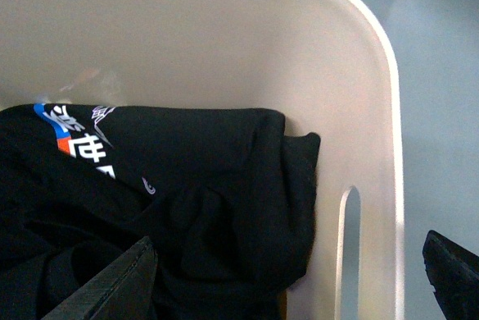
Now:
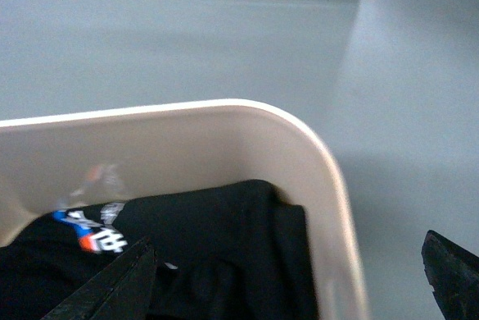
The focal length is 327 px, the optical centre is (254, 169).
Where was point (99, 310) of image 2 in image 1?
on the gripper
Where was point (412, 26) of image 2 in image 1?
[445, 13]
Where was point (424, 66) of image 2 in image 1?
[453, 51]
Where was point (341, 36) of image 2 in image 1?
[380, 8]
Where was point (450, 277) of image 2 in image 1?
on the gripper
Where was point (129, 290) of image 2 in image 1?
on the gripper
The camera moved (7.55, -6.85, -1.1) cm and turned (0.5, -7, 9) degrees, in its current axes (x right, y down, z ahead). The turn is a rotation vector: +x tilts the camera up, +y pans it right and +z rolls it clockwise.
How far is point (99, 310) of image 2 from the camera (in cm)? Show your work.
Match in image 1: it moves with the camera, so can't triangulate
Depth by eye ≈ 7.0 cm
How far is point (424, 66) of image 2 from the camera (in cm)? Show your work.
Match in image 1: (453, 51)
Lens distortion: small
With the camera's turn undone = (453, 51) rotated by (-0.5, 7, -9) degrees = (488, 9)
Shift in x = 488 − 424 = 64 px
Pixels from centre = 488 − 254 = 234 px
Depth = (focal length × move right − pixels from centre × move ahead) ÷ shift = (327 × 7.55 − 234 × (-1.1)) ÷ 64 = (2468.85 − (-257.4)) ÷ 64 = 2726.25 ÷ 64 = 42.6 cm
